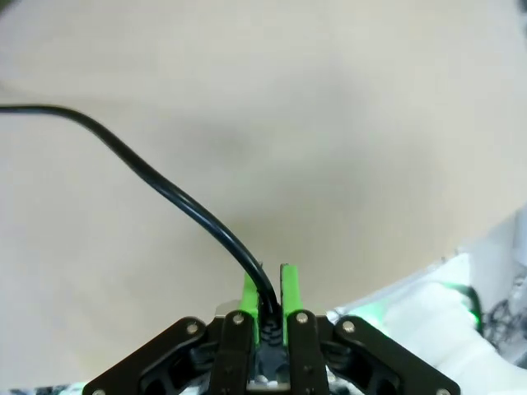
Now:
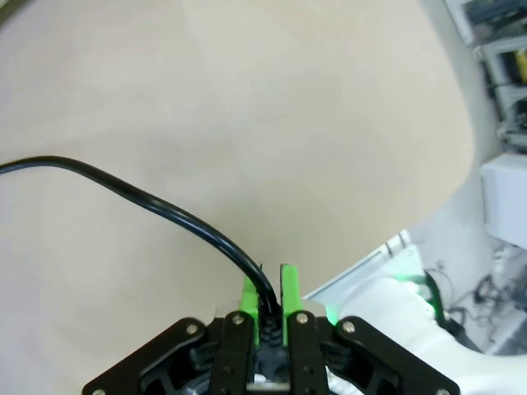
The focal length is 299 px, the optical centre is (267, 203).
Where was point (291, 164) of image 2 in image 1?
[393, 147]
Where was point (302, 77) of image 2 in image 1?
[414, 62]
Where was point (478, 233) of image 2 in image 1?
[503, 257]
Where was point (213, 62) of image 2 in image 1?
[332, 26]
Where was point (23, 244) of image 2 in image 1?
[73, 189]
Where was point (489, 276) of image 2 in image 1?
[505, 303]
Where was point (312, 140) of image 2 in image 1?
[415, 126]
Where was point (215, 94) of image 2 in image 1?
[331, 58]
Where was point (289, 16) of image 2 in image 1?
[406, 0]
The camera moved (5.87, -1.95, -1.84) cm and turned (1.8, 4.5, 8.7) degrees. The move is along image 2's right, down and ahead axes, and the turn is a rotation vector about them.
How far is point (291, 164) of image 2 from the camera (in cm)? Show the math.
Match in image 1: (393, 147)
Lens distortion: too large to triangulate
Depth by eye ≈ 26.2 cm
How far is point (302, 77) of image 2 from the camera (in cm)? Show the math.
Match in image 1: (414, 62)
Lens distortion: too large to triangulate
Depth by eye ≈ 24.7 cm
